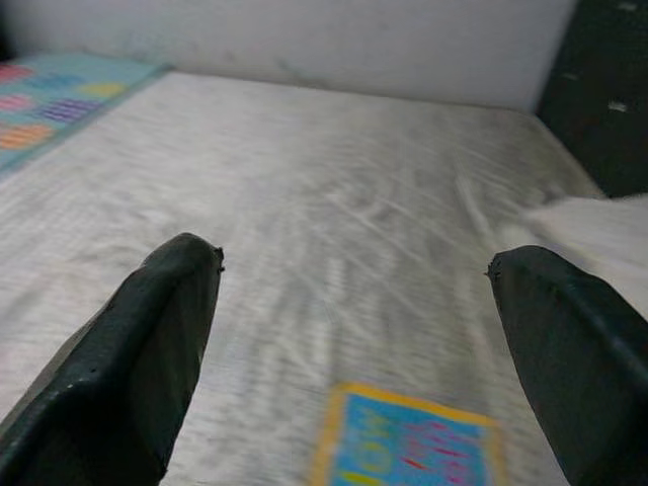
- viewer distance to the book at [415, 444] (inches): 17.2
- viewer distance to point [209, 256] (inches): 3.6
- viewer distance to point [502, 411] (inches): 19.1
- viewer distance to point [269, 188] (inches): 32.7
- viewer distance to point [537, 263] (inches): 3.4
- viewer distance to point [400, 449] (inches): 17.0
